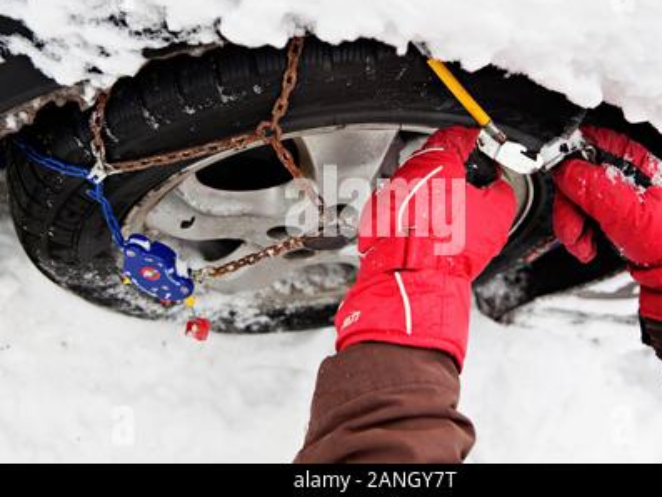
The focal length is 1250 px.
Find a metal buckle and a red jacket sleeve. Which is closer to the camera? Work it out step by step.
Metal buckle: pixel (509, 154), depth ~ 121.7 cm
Red jacket sleeve: pixel (387, 407), depth ~ 107.2 cm
Comparison: 107.2 < 121.7
Answer: red jacket sleeve
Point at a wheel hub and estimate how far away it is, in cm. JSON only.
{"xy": [270, 202], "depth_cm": 144.2}
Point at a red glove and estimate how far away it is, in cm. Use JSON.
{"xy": [426, 251], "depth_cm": 118.7}
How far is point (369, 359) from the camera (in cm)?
111.5
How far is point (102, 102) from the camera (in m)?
1.152
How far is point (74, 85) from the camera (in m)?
1.114
